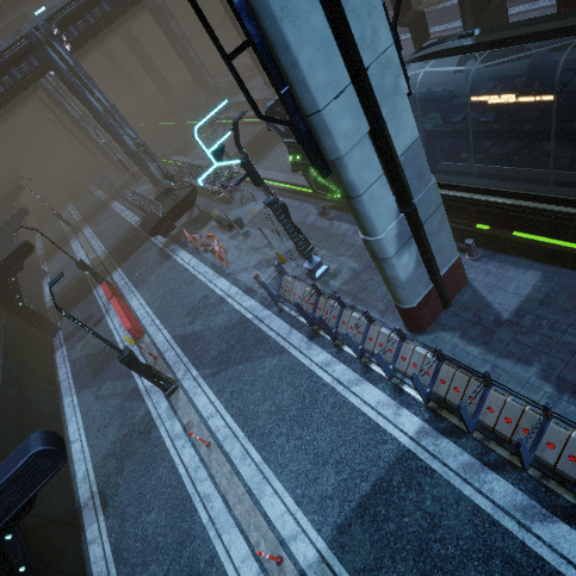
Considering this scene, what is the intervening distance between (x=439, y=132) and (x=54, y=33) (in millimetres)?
26752

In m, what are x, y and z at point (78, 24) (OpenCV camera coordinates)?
(-13.29, -16.68, 25.68)

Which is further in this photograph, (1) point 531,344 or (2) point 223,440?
(2) point 223,440

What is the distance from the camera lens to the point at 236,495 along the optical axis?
10056 millimetres

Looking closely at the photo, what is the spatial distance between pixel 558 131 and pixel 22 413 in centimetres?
1934

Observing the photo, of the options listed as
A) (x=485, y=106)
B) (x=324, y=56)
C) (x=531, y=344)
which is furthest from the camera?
(x=485, y=106)

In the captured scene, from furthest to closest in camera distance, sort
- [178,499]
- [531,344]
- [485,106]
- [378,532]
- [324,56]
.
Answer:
[178,499] → [485,106] → [531,344] → [378,532] → [324,56]

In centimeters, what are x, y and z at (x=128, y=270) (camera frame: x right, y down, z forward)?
(-1014, -108, 2478)

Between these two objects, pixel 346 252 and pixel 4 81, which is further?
pixel 4 81

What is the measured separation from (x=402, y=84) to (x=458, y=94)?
5.56 metres

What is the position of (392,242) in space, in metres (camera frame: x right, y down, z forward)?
(2.36, -0.99, 8.51)

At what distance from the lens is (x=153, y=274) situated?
2233cm

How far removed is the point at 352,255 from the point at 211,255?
8678mm

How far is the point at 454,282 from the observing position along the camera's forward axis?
406 inches

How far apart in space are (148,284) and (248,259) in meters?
7.22

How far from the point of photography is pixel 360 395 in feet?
33.3

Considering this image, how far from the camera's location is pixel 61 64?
25.8 m

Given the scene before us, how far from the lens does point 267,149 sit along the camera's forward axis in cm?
2938

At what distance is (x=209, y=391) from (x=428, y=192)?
9564 mm

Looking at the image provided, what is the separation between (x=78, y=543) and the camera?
1160 cm

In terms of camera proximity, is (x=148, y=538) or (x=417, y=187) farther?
(x=148, y=538)

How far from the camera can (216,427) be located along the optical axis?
12096 mm

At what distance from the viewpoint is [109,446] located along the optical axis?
559 inches
